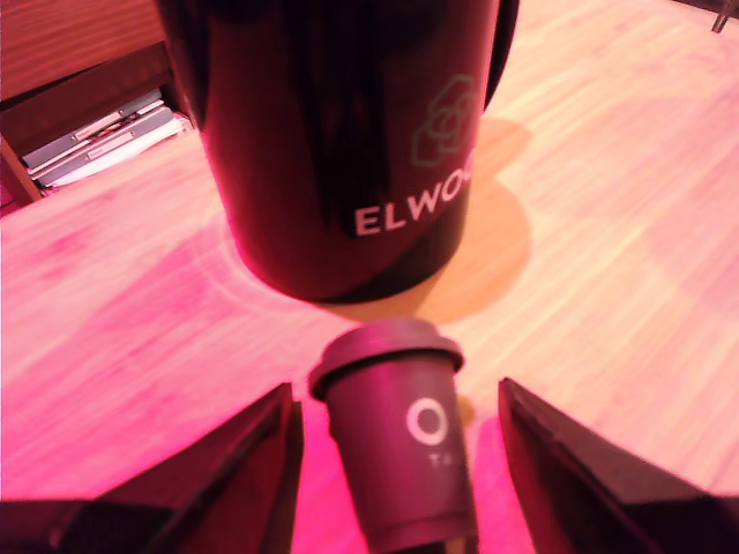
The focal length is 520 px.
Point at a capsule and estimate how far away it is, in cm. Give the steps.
Position in the image: (398, 444)
Edges: (337, 445), (463, 433)
Size in the image = sqrt((463 - 337)**2 + (445 - 433)**2) = 127 px
Physical size ~ 2.6 cm
Depth = focal length * physical size / size in the image = 520 * 2.6 / 127 = 10.6 cm
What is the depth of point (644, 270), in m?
0.164
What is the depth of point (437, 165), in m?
0.130
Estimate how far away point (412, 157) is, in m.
0.123
